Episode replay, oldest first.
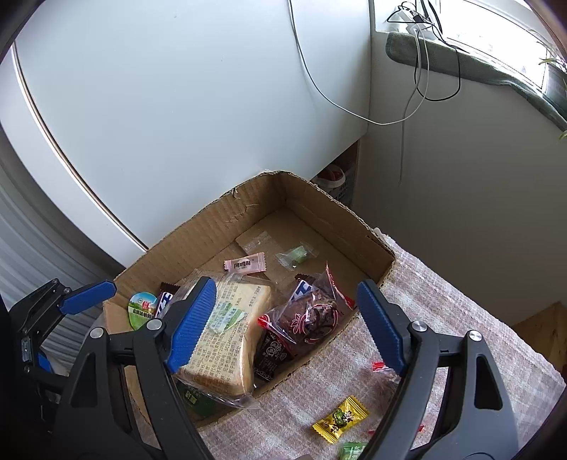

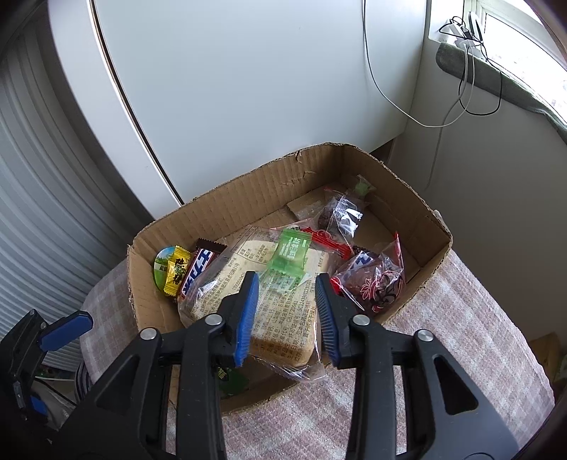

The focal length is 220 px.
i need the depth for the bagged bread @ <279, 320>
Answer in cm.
About 11.5 cm.

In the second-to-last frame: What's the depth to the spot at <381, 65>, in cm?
About 38.9 cm.

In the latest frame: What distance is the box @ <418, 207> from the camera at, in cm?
About 17.6 cm.

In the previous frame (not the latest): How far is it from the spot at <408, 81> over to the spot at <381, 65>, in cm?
About 7.7 cm.

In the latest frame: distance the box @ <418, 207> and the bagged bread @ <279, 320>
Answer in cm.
About 15.7 cm.

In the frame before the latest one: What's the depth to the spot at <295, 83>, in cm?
About 30.3 cm.

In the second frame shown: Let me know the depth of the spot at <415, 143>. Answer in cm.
About 52.9 cm.

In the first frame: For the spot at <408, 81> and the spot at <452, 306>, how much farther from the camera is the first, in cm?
About 19.9 cm.

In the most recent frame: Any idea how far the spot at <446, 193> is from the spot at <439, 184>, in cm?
About 3.4 cm.

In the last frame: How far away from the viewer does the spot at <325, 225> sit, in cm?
About 20.3 cm.

